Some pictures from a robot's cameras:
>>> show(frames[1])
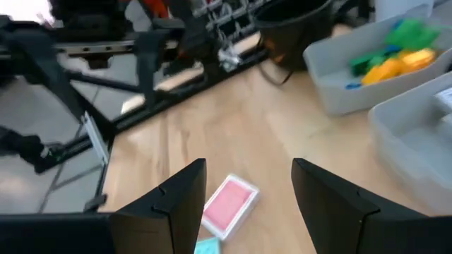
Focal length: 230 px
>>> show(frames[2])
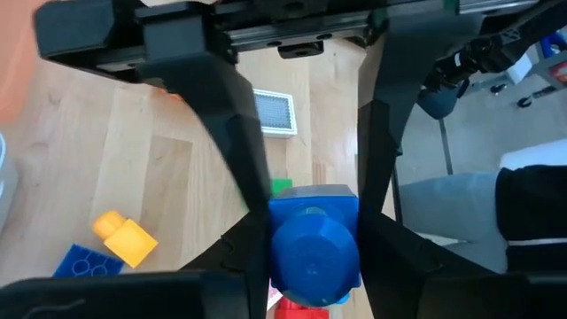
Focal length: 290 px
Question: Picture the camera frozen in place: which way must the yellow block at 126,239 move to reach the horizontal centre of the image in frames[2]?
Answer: right

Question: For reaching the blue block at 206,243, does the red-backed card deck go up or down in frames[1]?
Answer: down

